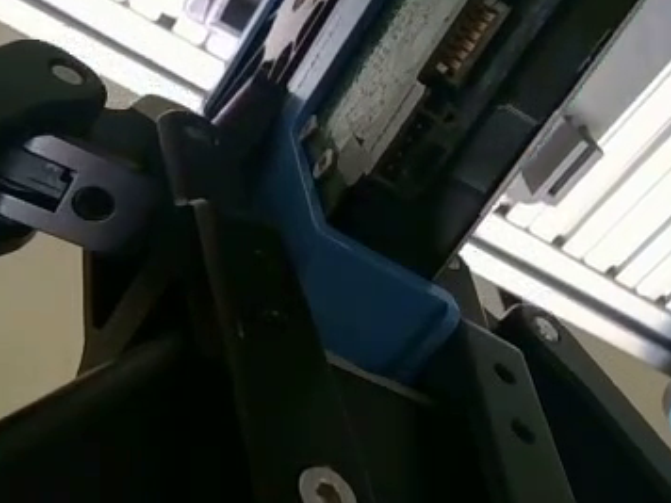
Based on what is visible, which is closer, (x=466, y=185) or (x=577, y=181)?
(x=466, y=185)

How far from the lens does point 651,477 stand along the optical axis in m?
0.102

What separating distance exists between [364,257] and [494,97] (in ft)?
0.099

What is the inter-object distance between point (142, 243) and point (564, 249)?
1.134ft

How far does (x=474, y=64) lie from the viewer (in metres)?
0.109

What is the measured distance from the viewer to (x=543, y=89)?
0.357ft

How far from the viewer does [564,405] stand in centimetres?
11.3

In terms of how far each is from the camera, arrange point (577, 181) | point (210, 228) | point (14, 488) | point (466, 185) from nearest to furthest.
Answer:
point (14, 488) → point (210, 228) → point (466, 185) → point (577, 181)

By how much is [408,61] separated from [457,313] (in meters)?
0.039

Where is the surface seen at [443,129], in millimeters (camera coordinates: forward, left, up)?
(112, -16, 18)

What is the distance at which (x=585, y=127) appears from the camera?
361mm

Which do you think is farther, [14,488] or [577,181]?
[577,181]

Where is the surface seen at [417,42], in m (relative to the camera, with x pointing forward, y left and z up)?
(0.114, -0.013, 0.032)

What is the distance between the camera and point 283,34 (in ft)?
0.543

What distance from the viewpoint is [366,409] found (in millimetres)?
96

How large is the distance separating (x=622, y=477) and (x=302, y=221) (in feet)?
0.180

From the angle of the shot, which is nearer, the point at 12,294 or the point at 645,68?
the point at 645,68

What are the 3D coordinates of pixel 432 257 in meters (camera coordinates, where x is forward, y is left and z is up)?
(0.118, -0.015, -0.001)

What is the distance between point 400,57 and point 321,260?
35 millimetres

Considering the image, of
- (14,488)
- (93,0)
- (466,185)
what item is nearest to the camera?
(14,488)

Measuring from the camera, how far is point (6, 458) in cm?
6.4

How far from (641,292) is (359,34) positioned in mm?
360

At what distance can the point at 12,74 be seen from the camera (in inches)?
3.93
